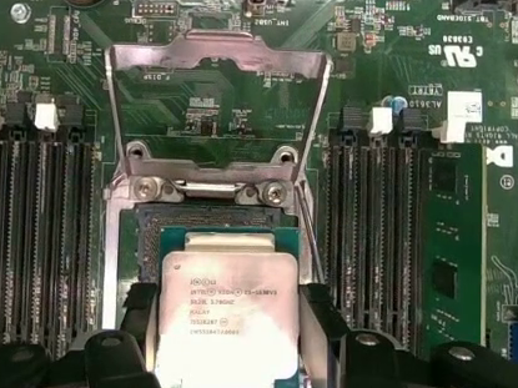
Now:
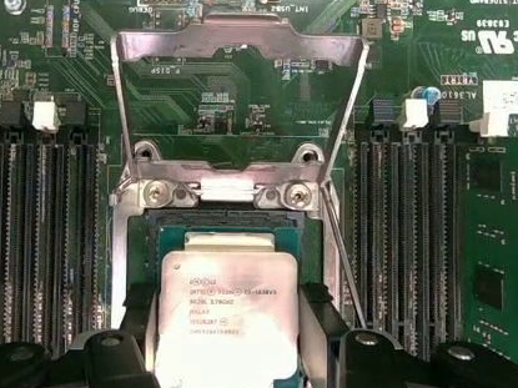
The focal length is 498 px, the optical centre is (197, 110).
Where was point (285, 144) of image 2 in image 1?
[264, 146]
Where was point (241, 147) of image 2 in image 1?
[224, 148]
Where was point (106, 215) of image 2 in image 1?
[100, 208]
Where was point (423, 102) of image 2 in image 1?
[389, 110]
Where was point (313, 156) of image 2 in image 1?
[290, 157]
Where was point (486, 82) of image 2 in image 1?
[450, 93]
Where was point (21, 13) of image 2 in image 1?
[26, 21]
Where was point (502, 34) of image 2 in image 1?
[466, 49]
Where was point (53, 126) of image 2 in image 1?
[53, 126]
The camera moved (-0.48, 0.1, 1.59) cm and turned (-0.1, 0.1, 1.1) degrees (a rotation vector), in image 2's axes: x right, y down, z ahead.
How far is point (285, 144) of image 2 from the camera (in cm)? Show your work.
In image 1: (264, 146)
Lens distortion: small
Without the rotation = (264, 146) rotated by (0.1, -0.1, -1.1) degrees = (264, 144)
Shift in x = 264 − 285 = -21 px
Pixels from centre = 264 − 197 = 67 px
Depth = (focal length × move right − pixels from centre × move ahead) / shift = (498 × (-0.48) − 67 × 1.59) / (-21) = (-239.04 − 106.53) / (-21) = -345.57 / (-21) = 16.5 cm
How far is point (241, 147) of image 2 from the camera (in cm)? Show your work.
In image 1: (224, 148)
Lens distortion: small
Without the rotation = (224, 148) rotated by (0.1, -0.1, -1.1) degrees = (224, 147)
Shift in x = 224 − 241 = -17 px
Pixels from centre = 224 − 197 = 27 px
Depth = (focal length × move right − pixels from centre × move ahead) / shift = (498 × (-0.48) − 27 × 1.59) / (-17) = (-239.04 − 42.93) / (-17) = -281.97 / (-17) = 16.6 cm
